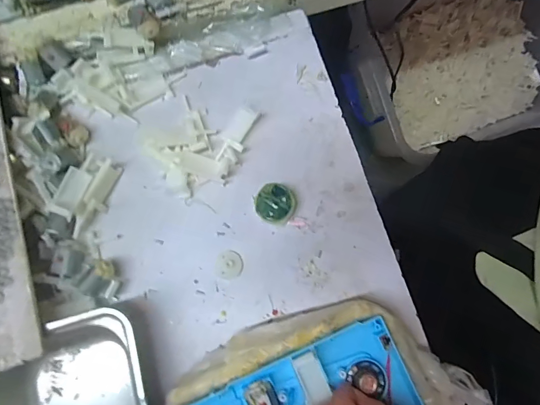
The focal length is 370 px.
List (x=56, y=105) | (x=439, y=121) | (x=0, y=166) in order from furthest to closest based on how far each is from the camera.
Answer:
(x=439, y=121) → (x=56, y=105) → (x=0, y=166)

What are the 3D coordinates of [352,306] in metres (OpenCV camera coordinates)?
(0.061, 0.077, 0.277)

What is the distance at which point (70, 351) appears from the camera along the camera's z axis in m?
0.301

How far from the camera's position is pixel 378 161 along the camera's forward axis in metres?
0.998

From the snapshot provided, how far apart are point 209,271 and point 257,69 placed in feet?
0.625

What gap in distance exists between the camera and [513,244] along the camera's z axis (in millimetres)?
328

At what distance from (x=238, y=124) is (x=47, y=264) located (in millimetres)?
198

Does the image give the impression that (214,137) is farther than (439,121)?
No

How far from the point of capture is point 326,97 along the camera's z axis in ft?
1.132

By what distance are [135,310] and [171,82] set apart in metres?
0.205

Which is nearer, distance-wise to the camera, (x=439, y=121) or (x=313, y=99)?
(x=313, y=99)

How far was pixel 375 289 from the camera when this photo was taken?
312mm

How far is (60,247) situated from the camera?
0.299 m

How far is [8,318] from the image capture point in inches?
10.49

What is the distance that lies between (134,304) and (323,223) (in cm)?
17.3

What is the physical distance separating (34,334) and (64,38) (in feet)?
0.837

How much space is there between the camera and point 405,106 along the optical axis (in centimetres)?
87.1

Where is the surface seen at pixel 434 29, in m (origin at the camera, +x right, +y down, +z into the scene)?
(0.388, -0.409, 0.873)

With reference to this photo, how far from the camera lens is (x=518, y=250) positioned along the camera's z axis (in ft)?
1.065

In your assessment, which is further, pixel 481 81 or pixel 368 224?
pixel 481 81

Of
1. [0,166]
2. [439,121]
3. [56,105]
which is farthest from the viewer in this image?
[439,121]

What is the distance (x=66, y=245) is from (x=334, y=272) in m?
0.219

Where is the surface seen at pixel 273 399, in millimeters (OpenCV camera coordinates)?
(3, 135, 255)
